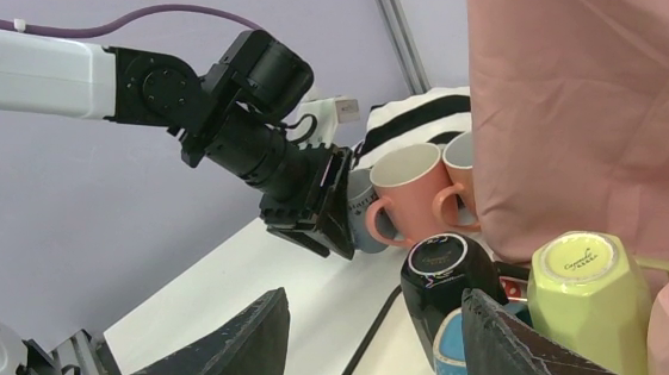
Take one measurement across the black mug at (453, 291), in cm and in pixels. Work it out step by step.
Actual span: about 7.2 cm
Opposite edges: (408, 310), (497, 275)
Span in the image = sqrt((497 - 408)^2 + (310 - 275)^2) = 96 px
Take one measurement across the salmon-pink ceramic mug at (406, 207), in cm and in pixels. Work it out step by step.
Actual span: about 11.4 cm
Opposite edges: (405, 247), (410, 146)
Span in the image = sqrt((410 - 405)^2 + (247 - 146)^2) = 101 px
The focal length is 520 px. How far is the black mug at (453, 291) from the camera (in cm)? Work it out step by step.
Depth = focal length * actual span / span in the image = 520 * 7.2 / 96 = 39.0 cm
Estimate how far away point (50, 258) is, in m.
0.716
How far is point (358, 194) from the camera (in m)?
0.608
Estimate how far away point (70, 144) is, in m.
0.694
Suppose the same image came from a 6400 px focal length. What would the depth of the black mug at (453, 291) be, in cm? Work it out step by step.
Depth = focal length * actual span / span in the image = 6400 * 7.2 / 96 = 480.0 cm
